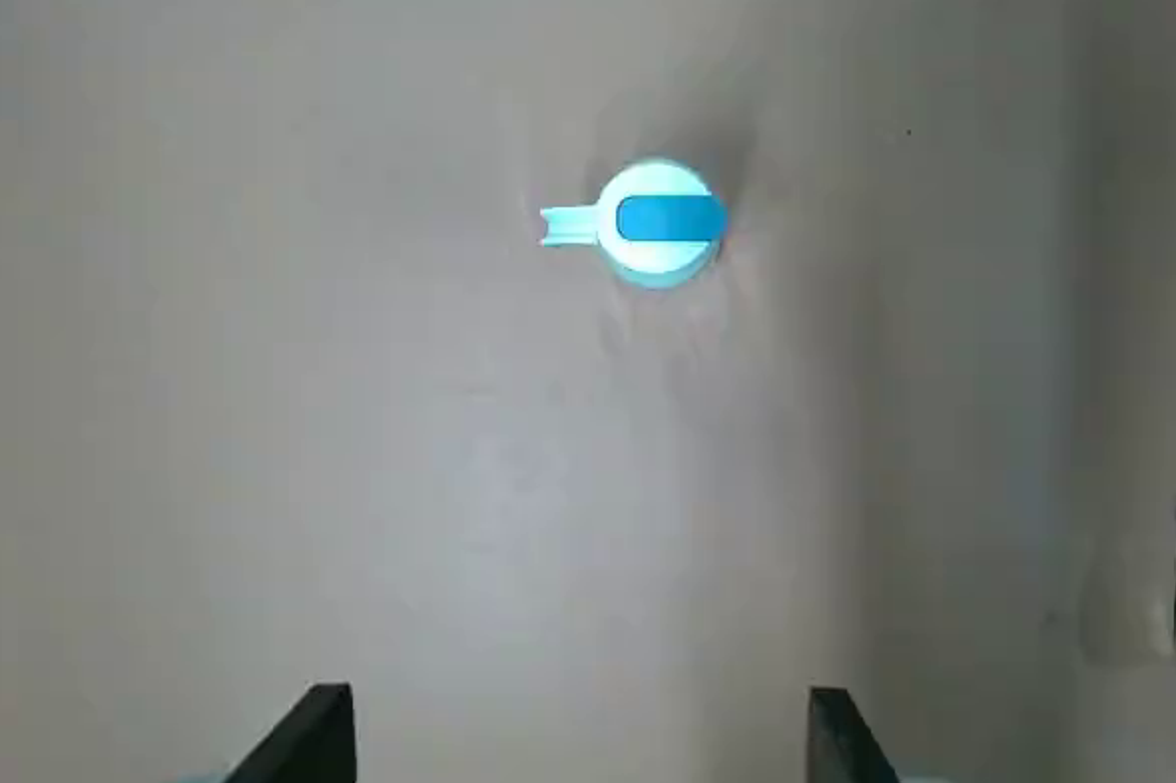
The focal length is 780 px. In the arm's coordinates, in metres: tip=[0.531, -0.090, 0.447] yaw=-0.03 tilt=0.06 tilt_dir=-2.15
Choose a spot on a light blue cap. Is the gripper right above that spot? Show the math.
Light blue cap: at (656, 220)
Spot straight below the gripper: (645, 411)
Offset right in the picture ≈ 0.011 m
Offset up in the picture ≈ 0.120 m
Picture right, in the arm's axes = (cos(yaw), sin(yaw)) = (cos(-0.03), sin(-0.03)) = (1.000, -0.030)
Picture up, in the arm's axes = (-sin(yaw), cos(yaw)) = (0.030, 1.000)
Move = offset right · picture right + offset up · picture up = 0.011 · (1.000, -0.030) + 0.120 · (0.030, 1.000) = (0.015, 0.120) m
Target = tip + move = (0.531, -0.090) + (0.015, 0.120) = (0.546, 0.030) m
Length of the move = √(0.015² + 0.120²) = 0.121 m
Lined up (within 0.02 m)? 0.121 ≥ 0.02, so no
